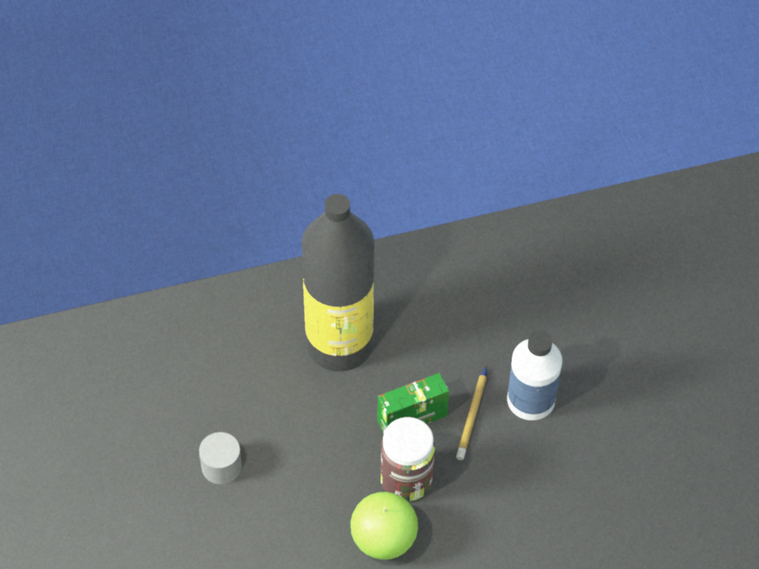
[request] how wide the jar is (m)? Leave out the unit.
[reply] 0.06
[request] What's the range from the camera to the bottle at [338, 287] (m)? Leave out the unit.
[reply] 2.24
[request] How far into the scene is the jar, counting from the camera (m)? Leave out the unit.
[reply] 2.21
